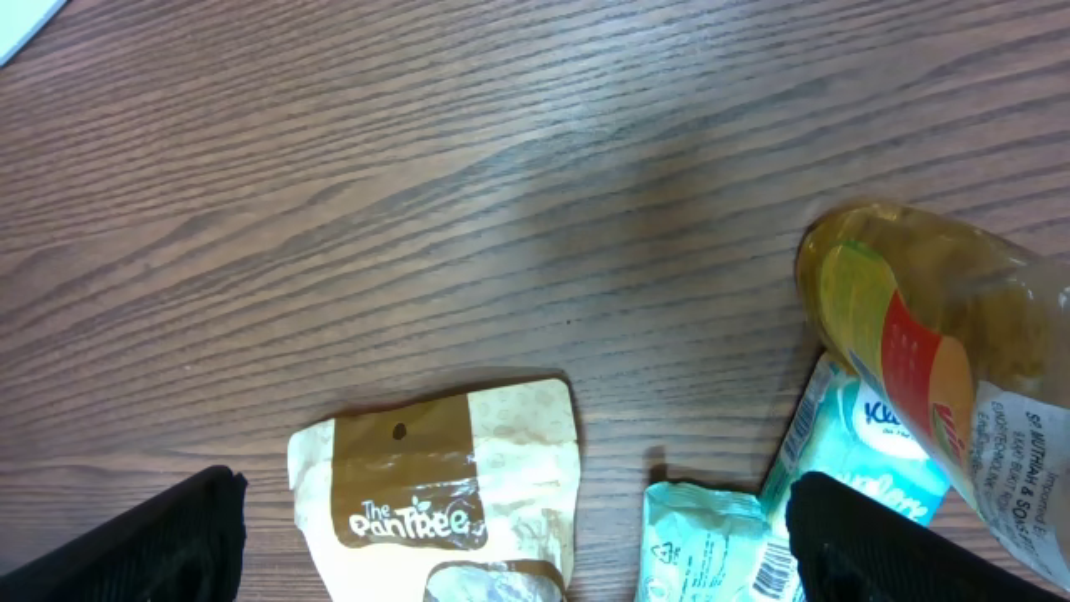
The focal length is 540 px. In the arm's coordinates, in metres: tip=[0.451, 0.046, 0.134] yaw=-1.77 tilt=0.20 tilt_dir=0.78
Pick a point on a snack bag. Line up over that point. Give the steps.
Snack bag: pixel (437, 482)
Where the gripper would land: (588, 281)
Offset right in the picture ≈ -0.060 m
Offset up in the picture ≈ -0.083 m
Picture right, in the arm's axes = (cos(yaw), sin(yaw)) = (cos(-1.77), sin(-1.77)) = (-0.198, -0.980)
Picture up, in the arm's axes = (-sin(yaw), cos(yaw)) = (0.980, -0.198)
Move = offset right × picture right + offset up × picture up = -0.060 × (-0.198, -0.980) + (-0.083) × (0.980, -0.198) = (-0.069, 0.075) m
New position = tip + move = (0.451, 0.046) + (-0.069, 0.075) = (0.382, 0.121) m
Distance to move = √((-0.069)² + 0.075²) = 0.102 m
Already lined up (within 0.02 m)? 0.102 ≥ 0.02, so no
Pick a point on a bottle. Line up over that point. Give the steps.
Bottle: pixel (938, 303)
Where the gripper would land: (588, 281)
Offset right in the picture ≈ 0.083 m
Offset up in the picture ≈ 0.026 m, ignoring height (the point only appears below the landing spot because of the viewpoint)
Picture right, in the arm's axes = (cos(yaw), sin(yaw)) = (cos(-1.77), sin(-1.77)) = (-0.198, -0.980)
Picture up, in the arm's axes = (-sin(yaw), cos(yaw)) = (0.980, -0.198)
Move = offset right × picture right + offset up × picture up = 0.083 × (-0.198, -0.980) + 0.026 × (0.980, -0.198) = (0.009, -0.086) m
New position = tip + move = (0.451, 0.046) + (0.009, -0.086) = (0.460, -0.040) m
Distance to move = √(0.009² + (-0.086)²) = 0.086 m
Already lined up (within 0.02 m)? 0.086 ≥ 0.02, so no
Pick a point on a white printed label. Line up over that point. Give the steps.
White printed label: pixel (1020, 457)
Where the gripper would land: (588, 281)
Offset right in the picture ≈ 0.080 m
Offset up in the picture ≈ 0.011 m, ignoring height (the point only appears below the landing spot because of the viewpoint)
Picture right, in the arm's axes = (cos(yaw), sin(yaw)) = (cos(-1.77), sin(-1.77)) = (-0.198, -0.980)
Picture up, in the arm's axes = (-sin(yaw), cos(yaw)) = (0.980, -0.198)
Move = offset right × picture right + offset up × picture up = 0.080 × (-0.198, -0.980) + 0.011 × (0.980, -0.198) = (-0.005, -0.081) m
New position = tip + move = (0.451, 0.046) + (-0.005, -0.081) = (0.446, -0.035) m
Distance to move = √((-0.005)² + (-0.081)²) = 0.081 m
Already lined up (within 0.02 m)? 0.081 ≥ 0.02, so no
